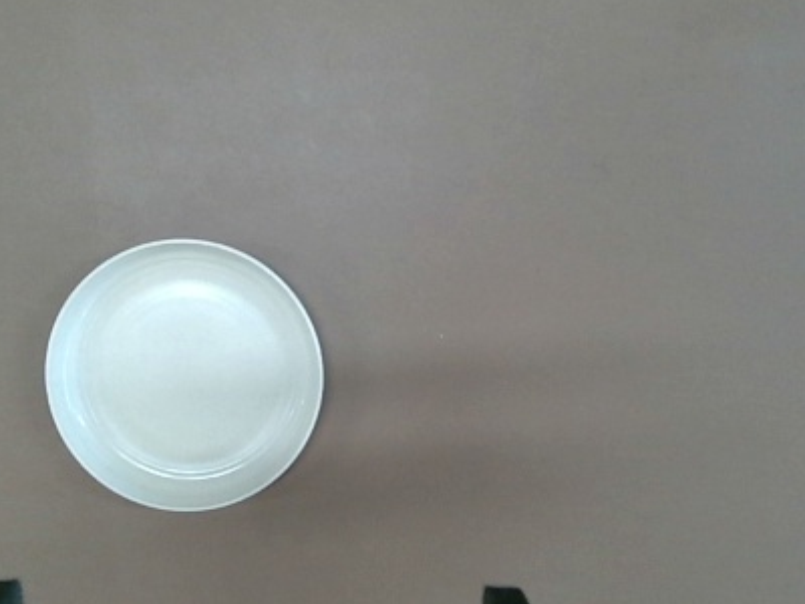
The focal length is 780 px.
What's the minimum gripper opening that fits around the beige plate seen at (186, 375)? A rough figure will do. Approximately 20 centimeters.
